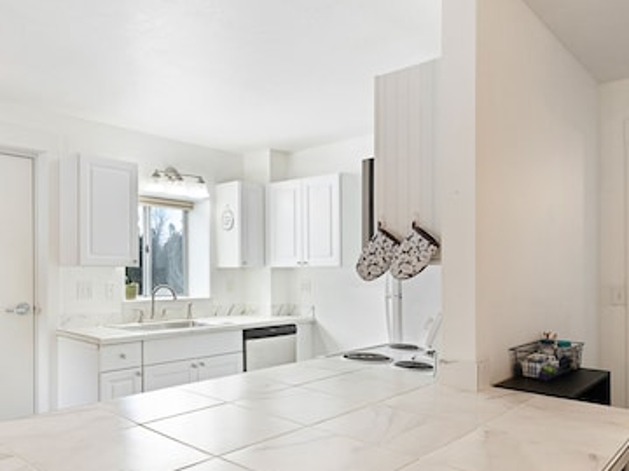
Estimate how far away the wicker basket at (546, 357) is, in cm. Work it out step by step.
Edges: (511, 360), (581, 360)
True size ≈ 26.8 cm
Size in pixels = 581 - 511 = 70 px
Focal length ≈ 510 px
Depth = focal length · true size / size in pixels = 510 · 26.8 / 70 = 195.3 cm
